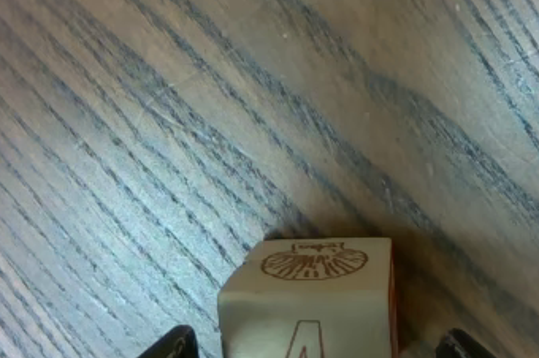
- whats the distance gripper tips -> the pale wooden cube
- approximately 1.4 cm
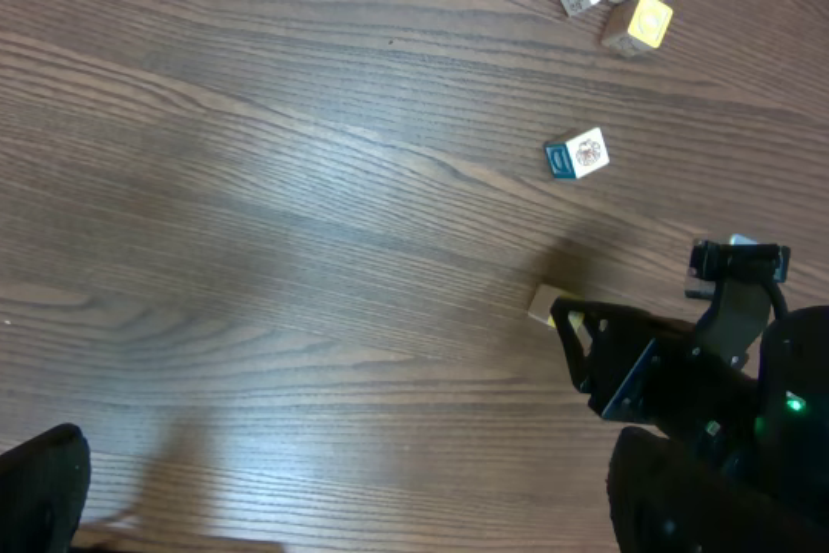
- whats the distance gripper tips -> the blue block
- approximately 35.9 cm
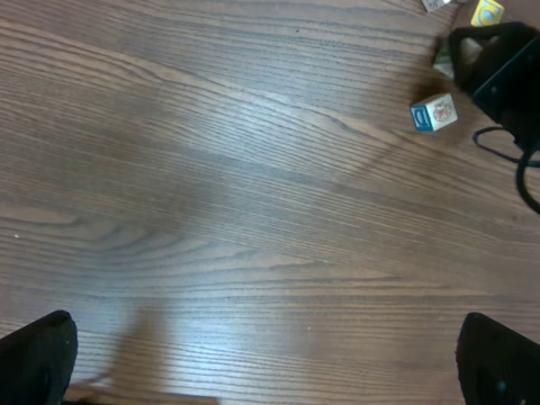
- whats the distance gripper tips -> the block seen at [433, 111]
- approximately 35.4 cm
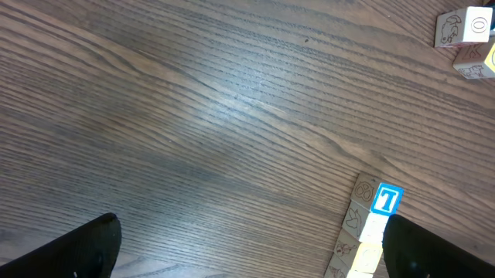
- whats the distance gripper tips -> the pale wooden cube seen at [473, 64]
- approximately 29.2 cm
